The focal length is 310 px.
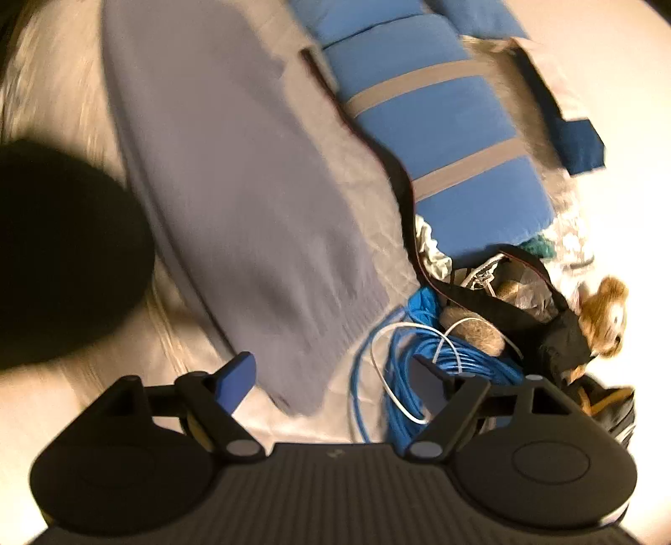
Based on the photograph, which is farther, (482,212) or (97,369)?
(482,212)

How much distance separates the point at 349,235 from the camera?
0.942 feet

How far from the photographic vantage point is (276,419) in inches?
8.49

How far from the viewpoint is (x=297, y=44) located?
0.49 m

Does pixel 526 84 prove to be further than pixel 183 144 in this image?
Yes

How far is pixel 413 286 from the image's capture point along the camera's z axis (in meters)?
0.53

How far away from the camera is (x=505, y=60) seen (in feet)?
1.81

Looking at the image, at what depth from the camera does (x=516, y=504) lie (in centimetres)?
3.5

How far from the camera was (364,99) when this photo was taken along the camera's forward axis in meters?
0.57

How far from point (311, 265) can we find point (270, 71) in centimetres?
26.3

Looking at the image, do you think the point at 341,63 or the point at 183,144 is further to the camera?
the point at 341,63

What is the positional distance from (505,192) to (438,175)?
5.91 inches

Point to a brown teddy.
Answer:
(604, 315)

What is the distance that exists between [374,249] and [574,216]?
59.2cm

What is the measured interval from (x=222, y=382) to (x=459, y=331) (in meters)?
0.46

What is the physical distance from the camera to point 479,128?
0.54 m

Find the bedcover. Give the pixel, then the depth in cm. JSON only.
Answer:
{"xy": [365, 193], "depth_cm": 46.9}

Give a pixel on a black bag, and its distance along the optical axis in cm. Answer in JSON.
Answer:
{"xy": [501, 305], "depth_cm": 49.6}

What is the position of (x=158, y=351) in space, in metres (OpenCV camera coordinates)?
(-0.109, 0.043, 0.169)

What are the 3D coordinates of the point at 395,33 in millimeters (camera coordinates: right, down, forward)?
(140, -558, 519)
